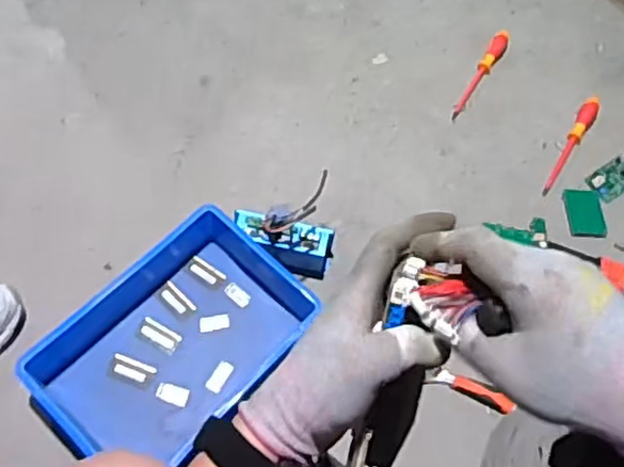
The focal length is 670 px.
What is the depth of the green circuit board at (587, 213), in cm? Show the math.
Edges: (585, 188), (585, 238)
Actual span parallel to the image plane ~ 9.2 cm
Apparent span = 238 - 188 = 50 px
Depth = focal length * actual span / apparent span = 670 * 9.2 / 50 = 123.3 cm
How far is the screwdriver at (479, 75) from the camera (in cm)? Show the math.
Edges: (506, 31), (454, 121)
Actual span parallel to the image plane ~ 21.7 cm
Apparent span = sqrt((506 - 454)**2 + (121 - 31)**2) = 104 px
Depth = focal length * actual span / apparent span = 670 * 21.7 / 104 = 139.8 cm
